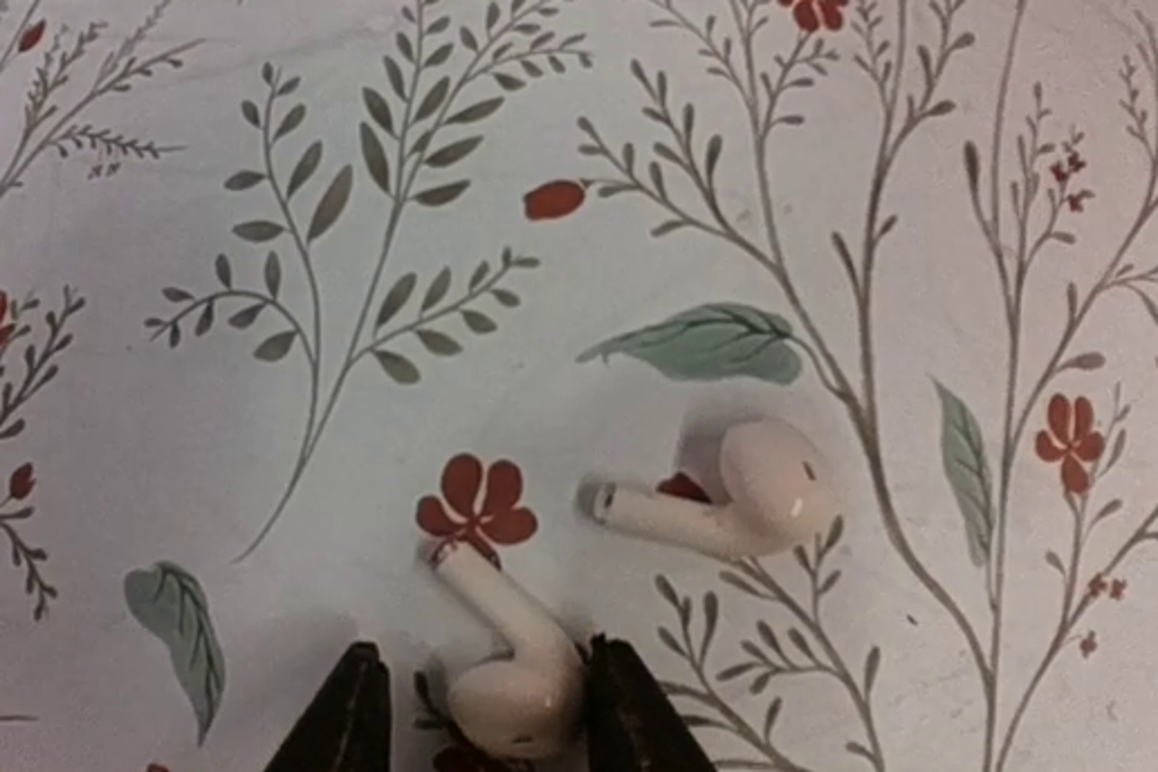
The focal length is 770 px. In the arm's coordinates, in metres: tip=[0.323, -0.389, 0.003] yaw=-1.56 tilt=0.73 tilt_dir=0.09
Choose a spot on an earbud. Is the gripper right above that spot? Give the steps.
Earbud: at (779, 503)
Going straight down, the gripper lands at: (489, 673)
Offset right in the image ≈ 0.037 m
Offset up in the image ≈ 0.023 m
Image right, in the arm's axes = (cos(yaw), sin(yaw)) = (cos(-1.56), sin(-1.56)) = (0.011, -1.000)
Image up, in the arm's axes = (-sin(yaw), cos(yaw)) = (1.000, 0.011)
Move = offset right × image right + offset up × image up = 0.037 × (0.011, -1.000) + 0.023 × (1.000, 0.011) = (0.023, -0.037) m
New position = tip + move = (0.323, -0.389) + (0.023, -0.037) = (0.346, -0.426) m
Distance to move = √(0.023² + (-0.037)²) = 0.044 m
Lined up (within 0.02 m)? 0.044 ≥ 0.02, so no
